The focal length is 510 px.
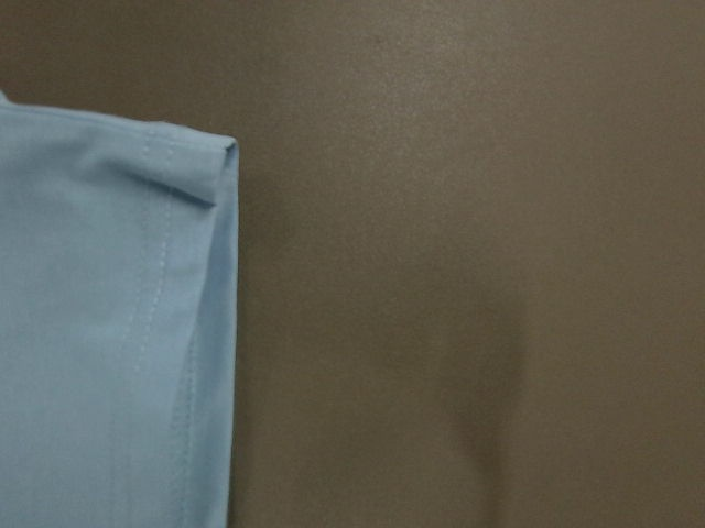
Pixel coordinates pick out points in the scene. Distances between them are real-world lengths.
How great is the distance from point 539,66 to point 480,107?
28mm

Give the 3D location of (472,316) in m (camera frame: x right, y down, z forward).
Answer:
(0.040, 0.018, 0.171)

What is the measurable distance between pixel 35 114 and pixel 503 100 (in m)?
0.145

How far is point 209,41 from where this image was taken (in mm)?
157

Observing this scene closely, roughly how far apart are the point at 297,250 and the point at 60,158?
2.79 inches

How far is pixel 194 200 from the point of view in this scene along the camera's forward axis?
148 mm

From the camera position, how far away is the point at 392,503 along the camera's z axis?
0.530 ft

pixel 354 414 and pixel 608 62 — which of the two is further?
pixel 608 62

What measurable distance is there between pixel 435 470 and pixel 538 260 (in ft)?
0.259

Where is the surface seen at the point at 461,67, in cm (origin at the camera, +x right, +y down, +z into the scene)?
(3.6, -6.6, 17.3)

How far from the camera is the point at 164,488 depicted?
5.59 inches

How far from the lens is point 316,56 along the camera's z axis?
163mm

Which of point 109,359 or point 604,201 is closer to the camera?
point 109,359

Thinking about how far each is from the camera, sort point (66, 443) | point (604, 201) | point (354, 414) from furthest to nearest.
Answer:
point (604, 201) > point (354, 414) > point (66, 443)

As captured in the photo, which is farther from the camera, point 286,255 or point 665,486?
point 665,486

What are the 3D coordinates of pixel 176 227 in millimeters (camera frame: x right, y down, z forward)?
(-51, -10, 147)

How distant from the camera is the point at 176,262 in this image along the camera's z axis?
0.480ft

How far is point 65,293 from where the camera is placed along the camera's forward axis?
0.466 feet

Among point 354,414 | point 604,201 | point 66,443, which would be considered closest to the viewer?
point 66,443

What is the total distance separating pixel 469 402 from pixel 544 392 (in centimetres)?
2.8

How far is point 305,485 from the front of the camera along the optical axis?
155 mm

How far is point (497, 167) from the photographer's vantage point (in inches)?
6.88

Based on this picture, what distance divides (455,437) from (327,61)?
129mm
